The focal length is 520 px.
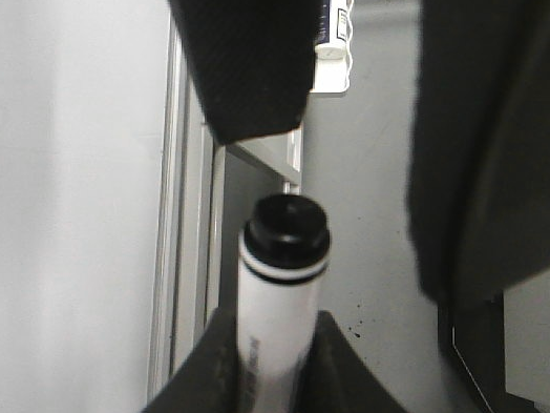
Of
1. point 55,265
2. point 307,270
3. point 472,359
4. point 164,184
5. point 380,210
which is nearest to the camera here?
point 307,270

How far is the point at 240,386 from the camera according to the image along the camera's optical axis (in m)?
0.105

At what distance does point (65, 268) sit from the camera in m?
0.231

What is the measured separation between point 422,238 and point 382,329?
106.9cm

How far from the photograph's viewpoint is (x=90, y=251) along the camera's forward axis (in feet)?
0.811

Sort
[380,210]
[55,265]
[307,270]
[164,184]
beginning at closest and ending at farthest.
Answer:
[307,270] < [55,265] < [164,184] < [380,210]

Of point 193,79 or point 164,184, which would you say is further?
point 164,184

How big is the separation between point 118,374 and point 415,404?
0.922 meters

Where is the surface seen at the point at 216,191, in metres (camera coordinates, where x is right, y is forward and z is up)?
(-0.045, 0.397, 0.011)

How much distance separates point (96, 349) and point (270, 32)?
8.25 inches

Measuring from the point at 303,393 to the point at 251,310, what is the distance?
2.3 centimetres

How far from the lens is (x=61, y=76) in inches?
8.87

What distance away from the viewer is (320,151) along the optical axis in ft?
3.740

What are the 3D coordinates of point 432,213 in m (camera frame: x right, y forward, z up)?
(0.020, 0.065, -0.001)

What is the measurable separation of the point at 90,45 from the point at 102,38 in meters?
0.010

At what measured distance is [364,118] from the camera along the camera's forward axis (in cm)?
112.2

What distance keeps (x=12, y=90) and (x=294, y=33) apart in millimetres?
148

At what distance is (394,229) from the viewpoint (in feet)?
3.586

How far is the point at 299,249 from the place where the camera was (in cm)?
8.4

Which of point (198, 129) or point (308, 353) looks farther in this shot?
point (198, 129)

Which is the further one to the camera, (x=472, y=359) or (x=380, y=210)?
(x=380, y=210)

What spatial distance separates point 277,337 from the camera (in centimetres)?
9.3

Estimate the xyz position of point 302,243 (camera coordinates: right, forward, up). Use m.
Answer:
(0.005, 0.084, -0.006)
